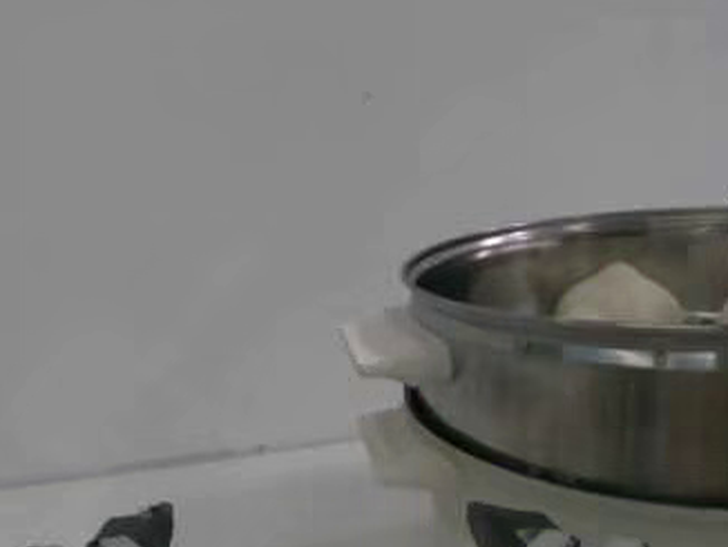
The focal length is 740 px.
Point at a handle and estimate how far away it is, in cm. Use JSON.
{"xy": [398, 353], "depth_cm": 35.7}
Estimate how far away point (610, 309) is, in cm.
43.7
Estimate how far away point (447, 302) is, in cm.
34.2
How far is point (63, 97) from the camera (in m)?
0.618
